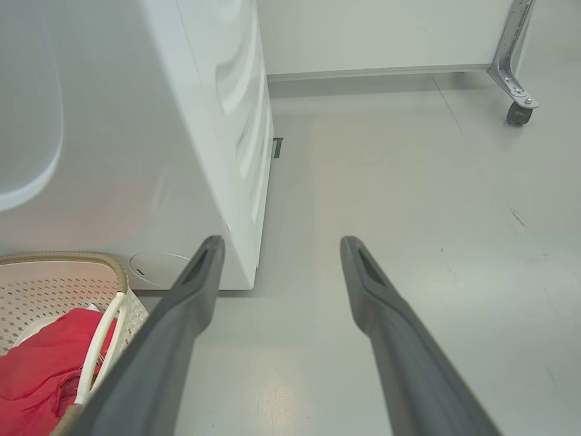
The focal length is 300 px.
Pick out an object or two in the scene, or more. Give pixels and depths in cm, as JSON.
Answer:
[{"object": "caster wheel", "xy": [516, 111], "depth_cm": 63.4}]

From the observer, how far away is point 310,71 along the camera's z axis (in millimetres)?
731

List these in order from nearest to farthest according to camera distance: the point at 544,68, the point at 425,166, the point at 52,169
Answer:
1. the point at 52,169
2. the point at 425,166
3. the point at 544,68

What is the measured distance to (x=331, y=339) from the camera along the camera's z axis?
383 millimetres

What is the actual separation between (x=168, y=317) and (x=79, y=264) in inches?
13.49

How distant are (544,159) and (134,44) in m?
0.706

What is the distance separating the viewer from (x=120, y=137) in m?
0.209

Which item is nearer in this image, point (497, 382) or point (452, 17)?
point (497, 382)

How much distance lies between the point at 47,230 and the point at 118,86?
0.710ft

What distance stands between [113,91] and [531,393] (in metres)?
0.492

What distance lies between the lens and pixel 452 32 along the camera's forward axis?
2.134 ft

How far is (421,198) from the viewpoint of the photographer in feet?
1.754

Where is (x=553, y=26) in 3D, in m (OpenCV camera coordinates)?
(0.875, -0.635, 0.995)

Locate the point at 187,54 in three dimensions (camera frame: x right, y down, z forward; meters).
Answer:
(-0.070, -0.112, 0.197)

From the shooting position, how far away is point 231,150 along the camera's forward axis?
1.006 ft

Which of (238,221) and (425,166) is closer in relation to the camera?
(238,221)

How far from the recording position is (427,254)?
18.12 inches

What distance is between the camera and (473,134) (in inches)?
25.37
